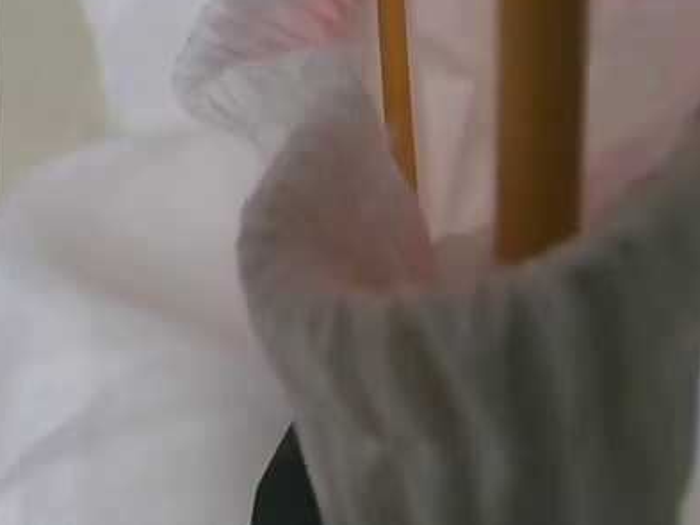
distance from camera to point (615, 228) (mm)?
81 mm
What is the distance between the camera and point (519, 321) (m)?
0.068 m
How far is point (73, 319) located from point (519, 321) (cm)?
13.4 cm
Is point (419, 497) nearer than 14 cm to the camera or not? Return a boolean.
true
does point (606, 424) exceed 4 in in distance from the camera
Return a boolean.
false
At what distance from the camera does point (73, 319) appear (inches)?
6.8 in
